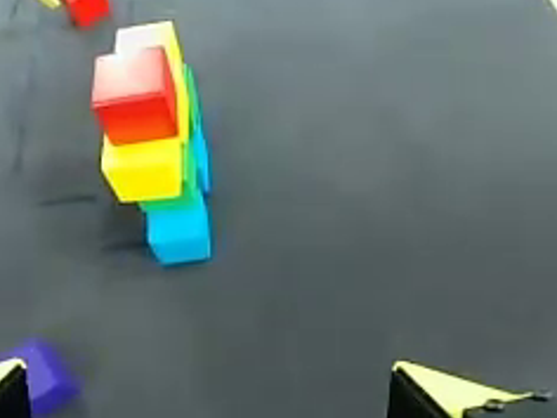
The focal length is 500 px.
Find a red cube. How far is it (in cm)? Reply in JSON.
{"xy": [133, 100], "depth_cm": 19.8}
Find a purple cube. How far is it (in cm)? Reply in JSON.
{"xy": [50, 383], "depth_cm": 22.9}
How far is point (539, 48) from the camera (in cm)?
33.2
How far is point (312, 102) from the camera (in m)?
0.330
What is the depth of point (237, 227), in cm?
29.2
